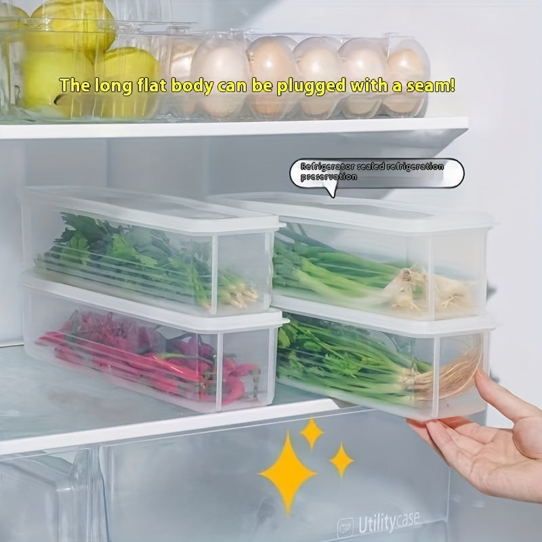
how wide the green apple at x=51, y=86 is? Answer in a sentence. In reality, the green apple at x=51, y=86 is 0.056 meters wide.
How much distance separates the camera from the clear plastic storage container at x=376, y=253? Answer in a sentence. The clear plastic storage container at x=376, y=253 is at a depth of 1.163 meters.
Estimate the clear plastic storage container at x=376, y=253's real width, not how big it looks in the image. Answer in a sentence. A gripper closing on the clear plastic storage container at x=376, y=253 needs an opening of about 0.085 meters.
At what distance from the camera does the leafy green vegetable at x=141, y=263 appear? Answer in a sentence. From the viewpoint of this photo, the leafy green vegetable at x=141, y=263 is 1.178 meters away.
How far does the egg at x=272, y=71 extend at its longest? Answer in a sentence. Tip to tip, the egg at x=272, y=71 measures about 0.064 meters.
